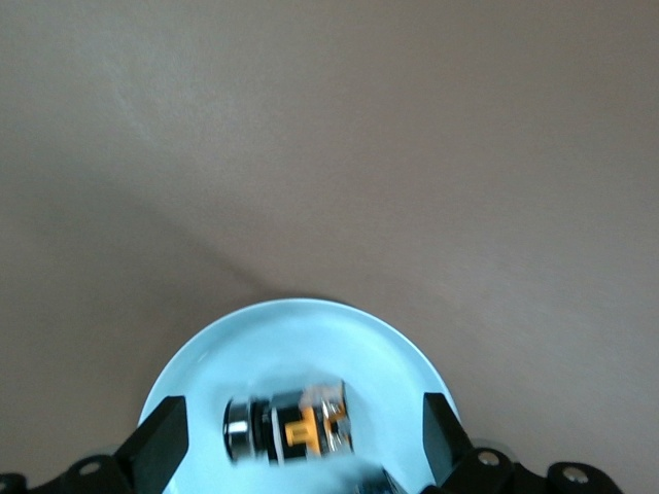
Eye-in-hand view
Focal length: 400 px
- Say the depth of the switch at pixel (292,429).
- It's roughly 20.6 centimetres from the lens.
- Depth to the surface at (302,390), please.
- About 23.6 centimetres from the camera.
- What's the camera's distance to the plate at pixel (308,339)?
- That's 24.0 centimetres.
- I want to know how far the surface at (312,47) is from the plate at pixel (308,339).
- Close to 17.8 centimetres.
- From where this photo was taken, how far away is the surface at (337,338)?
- I'd estimate 24.0 centimetres.
